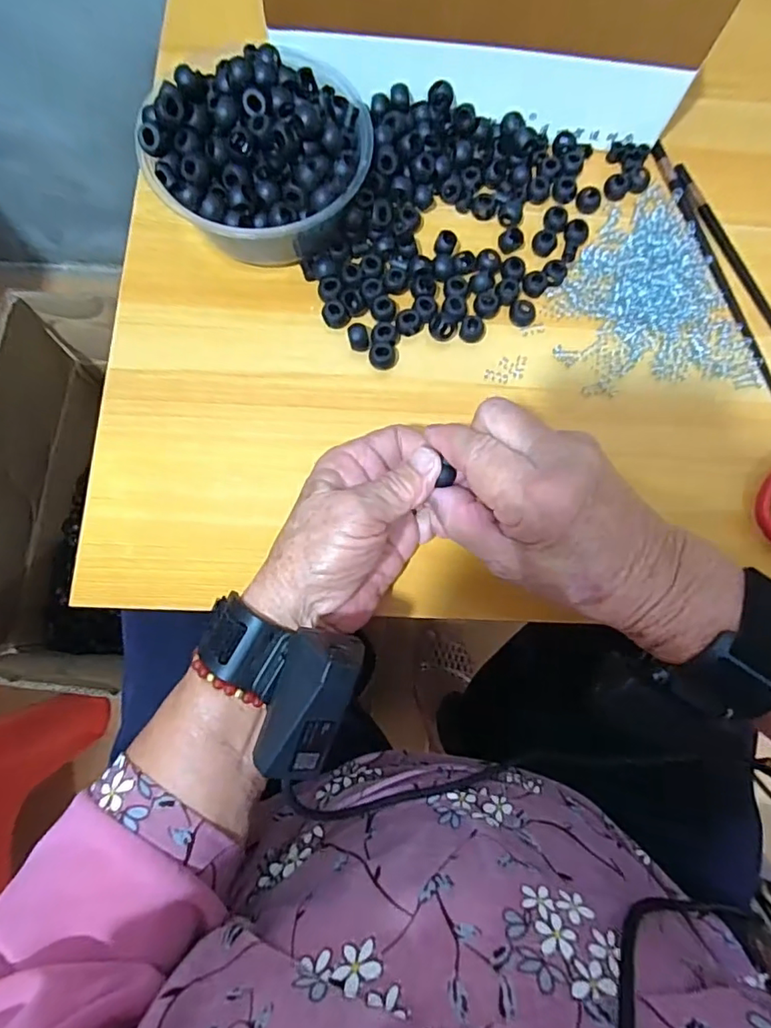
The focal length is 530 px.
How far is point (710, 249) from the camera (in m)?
0.385
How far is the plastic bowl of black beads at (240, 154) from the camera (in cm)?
34.8
